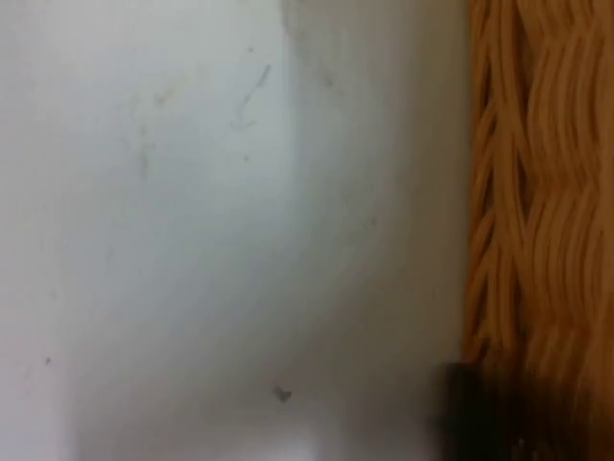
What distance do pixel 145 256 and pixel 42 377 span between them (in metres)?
0.02

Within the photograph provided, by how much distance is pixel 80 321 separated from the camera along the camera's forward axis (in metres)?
0.09

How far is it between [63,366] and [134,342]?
0.01 meters

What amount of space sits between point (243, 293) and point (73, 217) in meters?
0.03

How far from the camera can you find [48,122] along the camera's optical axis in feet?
0.30

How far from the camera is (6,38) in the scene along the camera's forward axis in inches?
3.44

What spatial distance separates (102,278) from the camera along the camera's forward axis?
0.313ft

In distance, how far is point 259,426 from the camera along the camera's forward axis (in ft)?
0.36

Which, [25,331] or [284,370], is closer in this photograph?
[25,331]

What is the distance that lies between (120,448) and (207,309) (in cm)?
2.7

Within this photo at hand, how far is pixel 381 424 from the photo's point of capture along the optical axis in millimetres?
125

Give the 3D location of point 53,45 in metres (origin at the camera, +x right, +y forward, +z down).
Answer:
(-0.039, 0.091, -0.030)

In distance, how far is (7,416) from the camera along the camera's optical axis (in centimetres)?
9.0

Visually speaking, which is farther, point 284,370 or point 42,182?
point 284,370

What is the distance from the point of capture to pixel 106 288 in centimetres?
9.6

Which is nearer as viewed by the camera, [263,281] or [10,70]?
[10,70]

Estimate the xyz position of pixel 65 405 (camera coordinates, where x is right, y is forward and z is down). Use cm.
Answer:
(-3.9, 9.4, 2.6)

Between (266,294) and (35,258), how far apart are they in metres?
0.04

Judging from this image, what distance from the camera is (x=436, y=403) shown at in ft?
0.40

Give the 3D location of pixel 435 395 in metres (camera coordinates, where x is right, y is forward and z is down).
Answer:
(0.026, 0.125, 0.032)

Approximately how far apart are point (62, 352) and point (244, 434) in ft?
0.12
